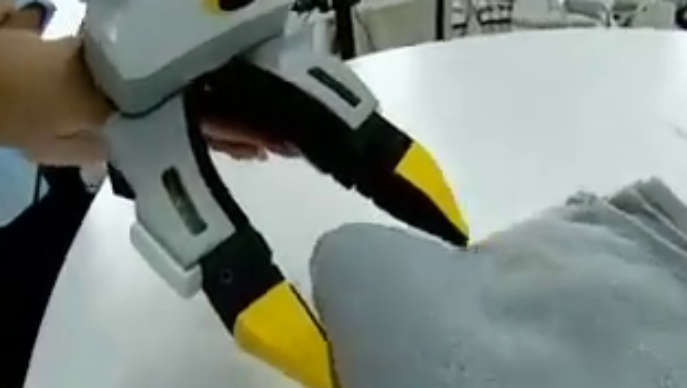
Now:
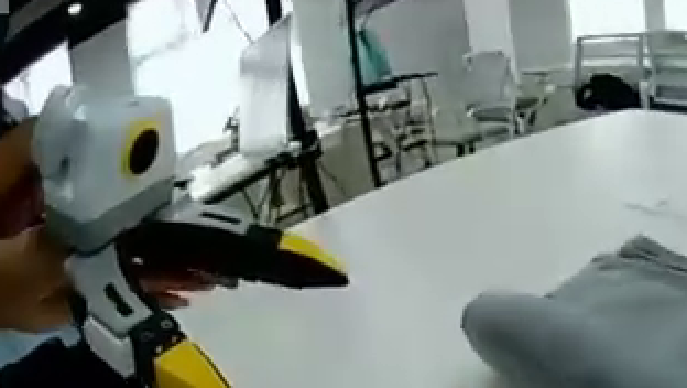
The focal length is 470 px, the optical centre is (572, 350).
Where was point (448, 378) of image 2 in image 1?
hidden
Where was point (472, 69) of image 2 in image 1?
out of view
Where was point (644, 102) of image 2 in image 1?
out of view
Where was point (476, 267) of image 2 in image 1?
hidden
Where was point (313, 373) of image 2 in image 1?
hidden
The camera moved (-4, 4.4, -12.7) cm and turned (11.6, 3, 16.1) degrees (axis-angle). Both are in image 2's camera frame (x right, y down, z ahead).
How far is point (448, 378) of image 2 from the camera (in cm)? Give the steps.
Same point in image 1: hidden, so can't triangulate
Estimated depth ≈ 31.6 cm
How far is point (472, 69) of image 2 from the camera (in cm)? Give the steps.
Same point in image 1: out of view, so can't triangulate
Estimated depth ≈ 317.5 cm
